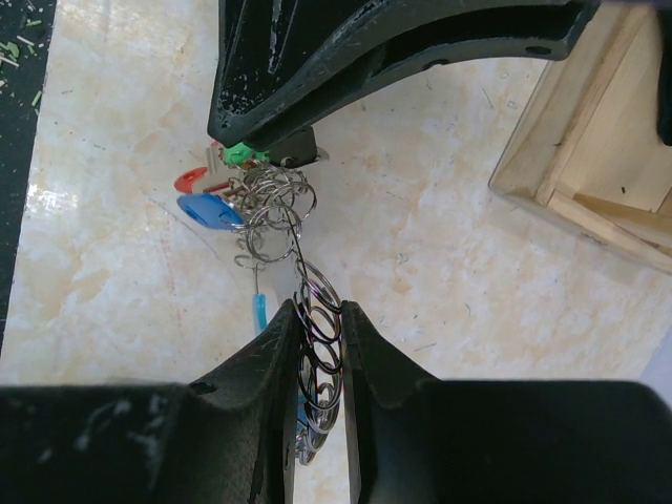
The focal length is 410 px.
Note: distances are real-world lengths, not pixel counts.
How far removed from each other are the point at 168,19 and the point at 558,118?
275mm

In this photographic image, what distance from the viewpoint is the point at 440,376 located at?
0.417 m

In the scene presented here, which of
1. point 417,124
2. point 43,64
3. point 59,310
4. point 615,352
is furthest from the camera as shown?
point 615,352

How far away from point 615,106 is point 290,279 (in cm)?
32.6

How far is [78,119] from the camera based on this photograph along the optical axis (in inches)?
9.36

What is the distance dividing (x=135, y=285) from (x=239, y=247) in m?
0.075

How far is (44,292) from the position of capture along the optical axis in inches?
10.41

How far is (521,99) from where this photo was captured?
334 millimetres

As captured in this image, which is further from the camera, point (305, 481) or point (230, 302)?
point (305, 481)

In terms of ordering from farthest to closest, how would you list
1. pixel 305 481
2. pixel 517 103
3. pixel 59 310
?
1. pixel 305 481
2. pixel 517 103
3. pixel 59 310

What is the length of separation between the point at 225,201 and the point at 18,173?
167mm

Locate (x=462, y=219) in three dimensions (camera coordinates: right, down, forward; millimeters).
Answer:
(110, -31, 357)

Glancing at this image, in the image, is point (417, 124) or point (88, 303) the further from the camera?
point (417, 124)

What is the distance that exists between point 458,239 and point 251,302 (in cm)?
18.6

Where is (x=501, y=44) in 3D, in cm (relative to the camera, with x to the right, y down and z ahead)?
(5.0, -6.4, 12.3)

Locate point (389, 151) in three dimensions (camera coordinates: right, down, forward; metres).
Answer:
(0.040, -0.078, 0.311)

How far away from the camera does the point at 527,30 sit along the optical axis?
4.54 inches

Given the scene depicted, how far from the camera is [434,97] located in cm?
30.7

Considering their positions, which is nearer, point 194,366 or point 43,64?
point 43,64

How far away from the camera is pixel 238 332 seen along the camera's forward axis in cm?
32.2

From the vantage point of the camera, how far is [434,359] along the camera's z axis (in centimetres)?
40.6

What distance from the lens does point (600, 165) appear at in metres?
0.382

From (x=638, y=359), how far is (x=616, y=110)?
349 mm
